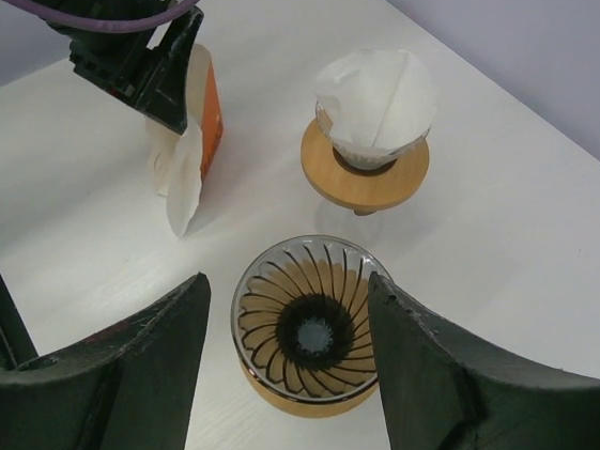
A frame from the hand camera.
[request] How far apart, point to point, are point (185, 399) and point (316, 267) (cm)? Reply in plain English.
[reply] A string stretched from point (185, 399) to point (316, 267) would measure 19.9 cm.
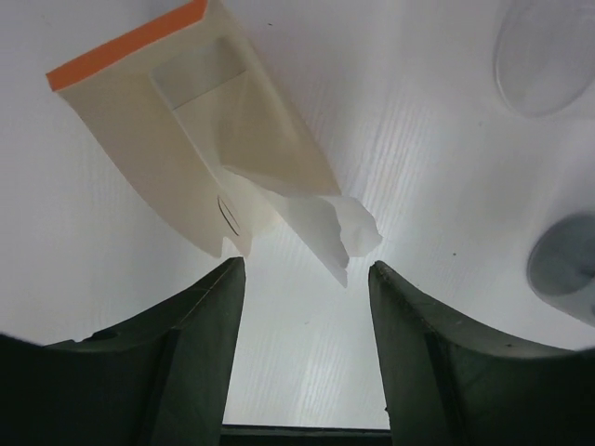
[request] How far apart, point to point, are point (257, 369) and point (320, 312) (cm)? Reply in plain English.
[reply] A string stretched from point (257, 369) to point (320, 312) would measure 7.9 cm.
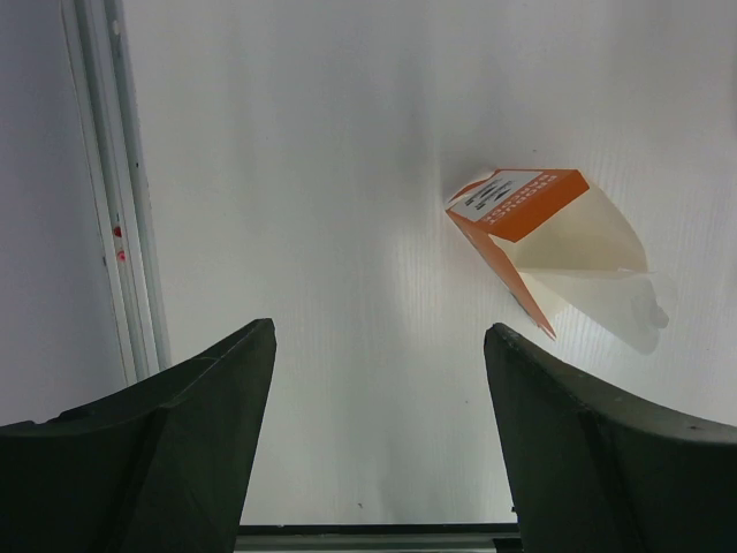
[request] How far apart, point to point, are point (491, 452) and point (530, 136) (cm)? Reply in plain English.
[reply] A string stretched from point (491, 452) to point (530, 136) would measure 27.1 cm.
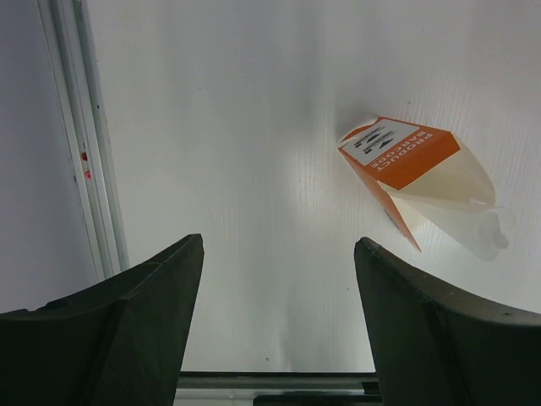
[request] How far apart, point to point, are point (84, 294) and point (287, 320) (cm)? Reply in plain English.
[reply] A string stretched from point (84, 294) to point (287, 320) would measure 34.6 cm.
